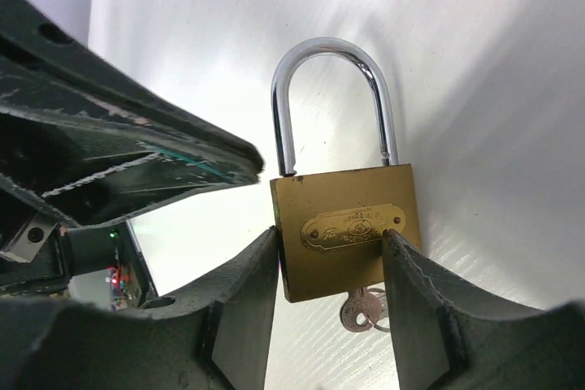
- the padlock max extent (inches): 4.5
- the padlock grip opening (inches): 2.1
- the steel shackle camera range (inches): 6.4
